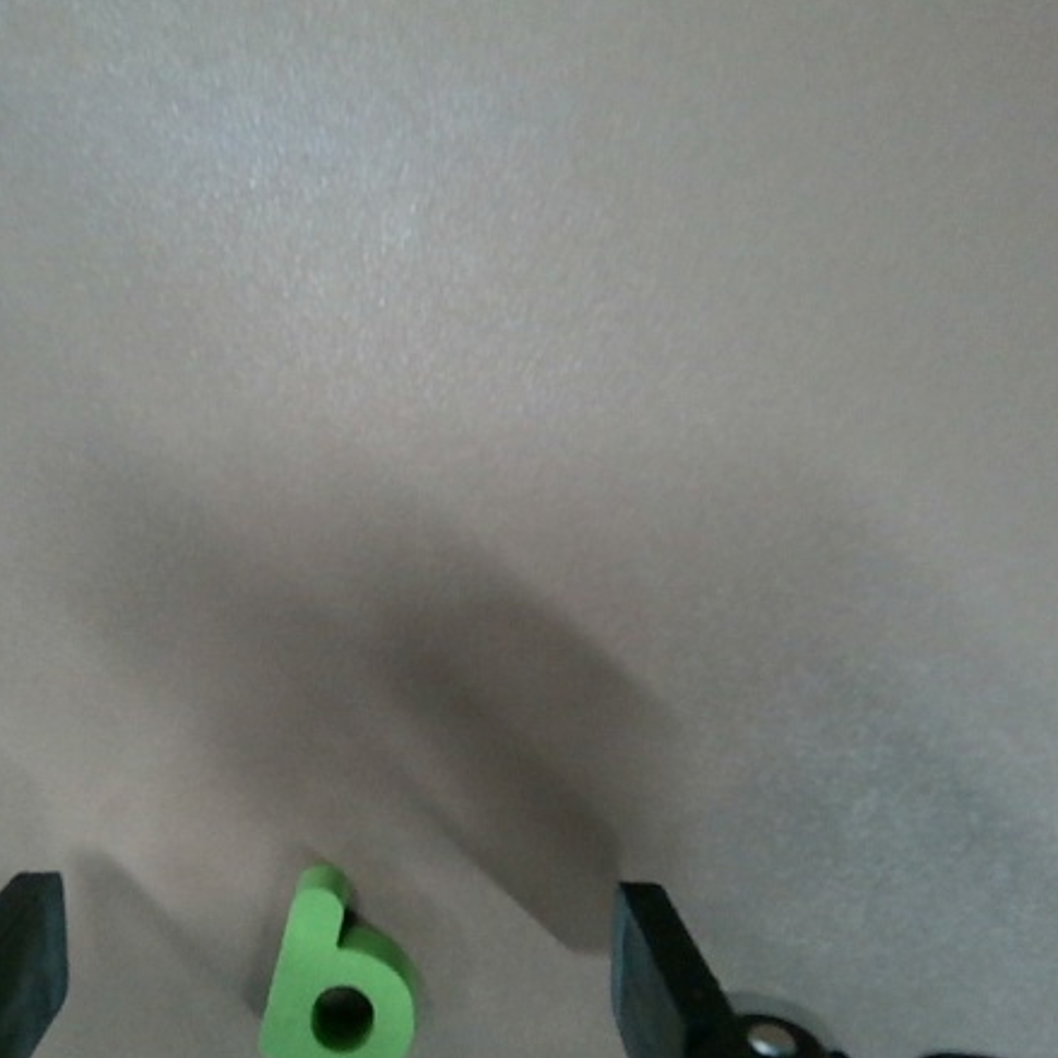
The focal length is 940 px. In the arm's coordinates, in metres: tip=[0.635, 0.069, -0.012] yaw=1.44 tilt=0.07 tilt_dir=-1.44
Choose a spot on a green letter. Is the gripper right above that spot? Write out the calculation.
Green letter: at (340, 994)
Going straight down, the gripper lands at: (340, 925)
Error right in the picture ≈ 0.001 m
Error up in the picture ≈ -0.009 m
Picture right, in the arm's axes = (cos(yaw), sin(yaw)) = (cos(1.44), sin(1.44)) = (0.130, 0.991)
Picture up, in the arm's axes = (-sin(yaw), cos(yaw)) = (-0.991, 0.130)
Move = error right · picture right + error up · picture up = 0.001 · (0.130, 0.991) + (-0.009) · (-0.991, 0.130) = (0.009, 0.000) m
New position = tip + move = (0.635, 0.069) + (0.009, 0.000) = (0.644, 0.069) m
Length of the move = √(0.009² + 0.000²) = 0.009 m
Lined up (within 0.02 m)? 0.009 < 0.02, so yes
